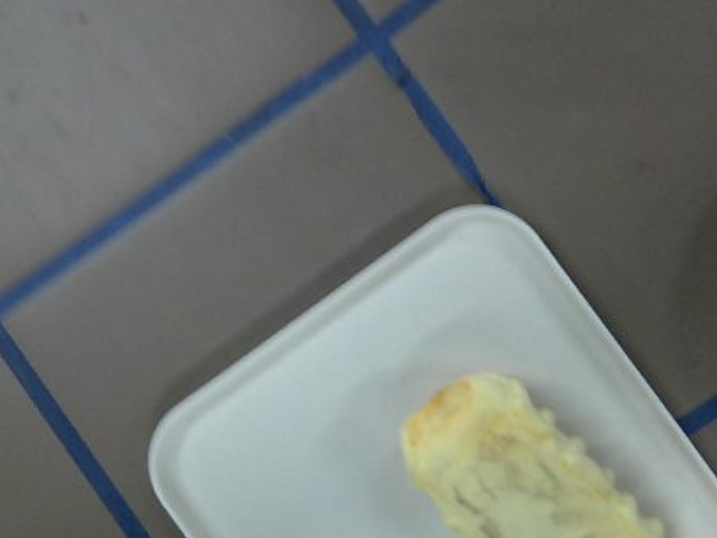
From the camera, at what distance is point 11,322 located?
1.343 feet

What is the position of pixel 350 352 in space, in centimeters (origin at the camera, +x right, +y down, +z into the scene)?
(-0.4, 4.0, 39.1)

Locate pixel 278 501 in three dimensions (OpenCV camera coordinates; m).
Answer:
(-0.039, 0.114, 0.397)

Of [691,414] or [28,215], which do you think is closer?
[691,414]

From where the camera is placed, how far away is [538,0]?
380 millimetres

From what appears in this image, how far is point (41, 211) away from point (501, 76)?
0.233 m

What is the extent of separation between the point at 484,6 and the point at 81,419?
0.915ft

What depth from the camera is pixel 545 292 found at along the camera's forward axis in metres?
0.380

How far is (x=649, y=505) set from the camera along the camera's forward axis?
1.240 feet

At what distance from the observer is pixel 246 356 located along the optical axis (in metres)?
0.393

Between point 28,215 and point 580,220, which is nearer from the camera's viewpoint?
point 580,220

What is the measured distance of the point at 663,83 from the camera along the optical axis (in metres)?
0.375

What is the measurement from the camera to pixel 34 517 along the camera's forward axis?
41.1cm

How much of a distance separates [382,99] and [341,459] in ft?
0.569

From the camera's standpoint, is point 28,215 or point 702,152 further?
point 28,215

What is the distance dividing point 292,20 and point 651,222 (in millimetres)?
193

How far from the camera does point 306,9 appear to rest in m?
0.390

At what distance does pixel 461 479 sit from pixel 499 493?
0.017m

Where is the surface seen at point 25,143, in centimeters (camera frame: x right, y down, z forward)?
(-16.4, -6.2, 40.6)

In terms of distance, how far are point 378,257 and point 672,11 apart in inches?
6.88

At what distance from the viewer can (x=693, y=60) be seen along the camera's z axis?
0.373 m
